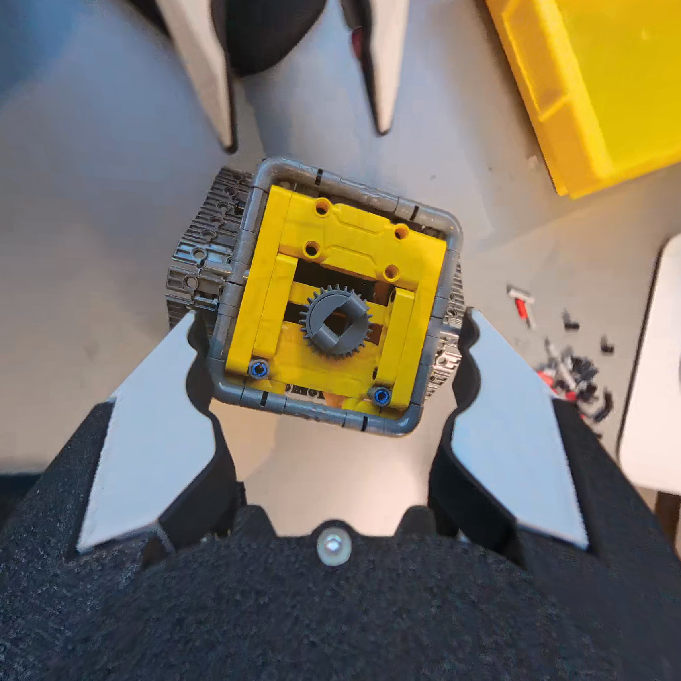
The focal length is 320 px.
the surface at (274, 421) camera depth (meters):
0.235
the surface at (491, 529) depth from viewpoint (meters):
0.064
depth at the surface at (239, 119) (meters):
0.224
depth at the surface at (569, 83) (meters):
0.212
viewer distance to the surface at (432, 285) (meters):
0.131
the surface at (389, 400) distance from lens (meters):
0.126
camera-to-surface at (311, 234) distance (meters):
0.122
